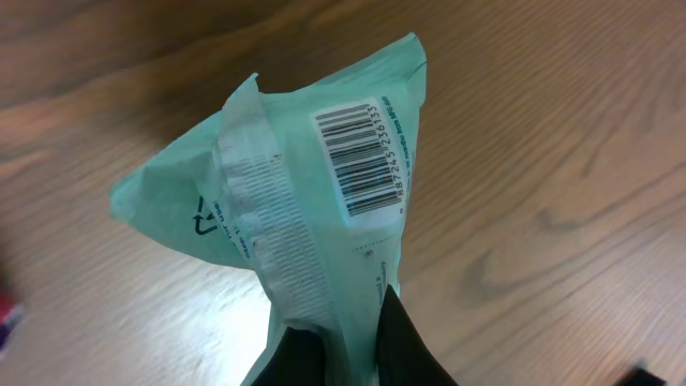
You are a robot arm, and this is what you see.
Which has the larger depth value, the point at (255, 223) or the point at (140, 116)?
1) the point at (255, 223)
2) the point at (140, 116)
2

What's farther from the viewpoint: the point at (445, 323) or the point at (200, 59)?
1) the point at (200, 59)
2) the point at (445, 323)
2

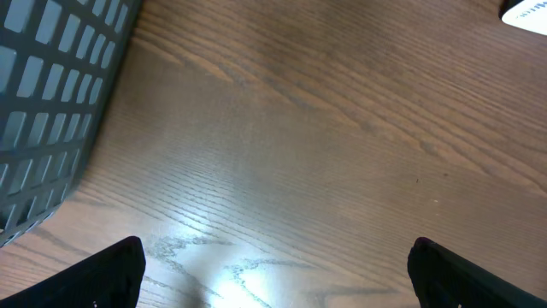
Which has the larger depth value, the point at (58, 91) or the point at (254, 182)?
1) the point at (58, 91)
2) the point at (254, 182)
2

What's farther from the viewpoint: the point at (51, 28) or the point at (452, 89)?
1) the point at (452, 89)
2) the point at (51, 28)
1

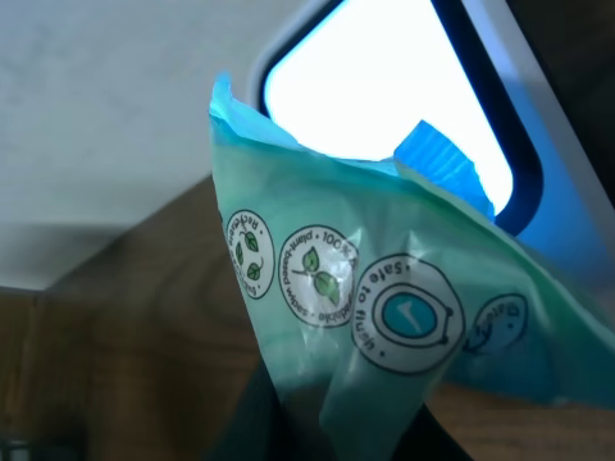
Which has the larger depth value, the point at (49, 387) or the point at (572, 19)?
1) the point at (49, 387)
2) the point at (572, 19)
1

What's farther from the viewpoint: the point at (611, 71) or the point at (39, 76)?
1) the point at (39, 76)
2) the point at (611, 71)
1

